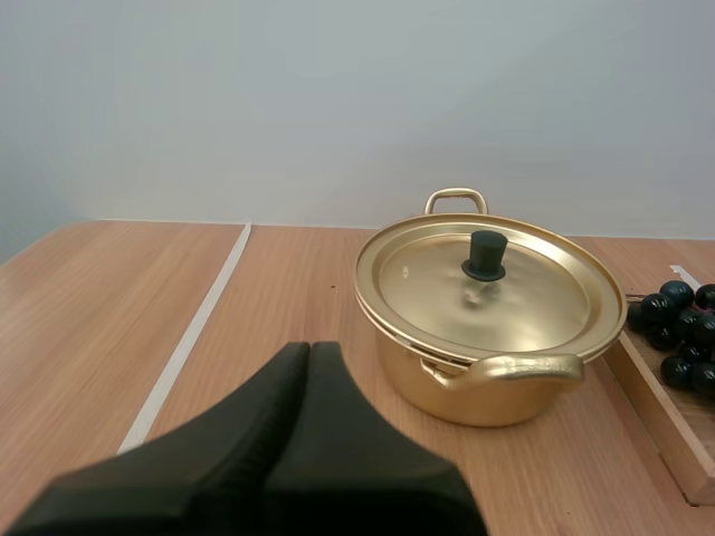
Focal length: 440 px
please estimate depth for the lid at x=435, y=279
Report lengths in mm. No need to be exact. 280 mm.
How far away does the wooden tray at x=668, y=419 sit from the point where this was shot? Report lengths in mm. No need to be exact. 252 mm.
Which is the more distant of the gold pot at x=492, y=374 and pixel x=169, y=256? Pixel x=169, y=256.
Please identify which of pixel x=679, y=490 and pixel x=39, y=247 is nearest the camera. Pixel x=679, y=490.
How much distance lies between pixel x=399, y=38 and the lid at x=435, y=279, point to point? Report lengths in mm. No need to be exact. 247 mm.
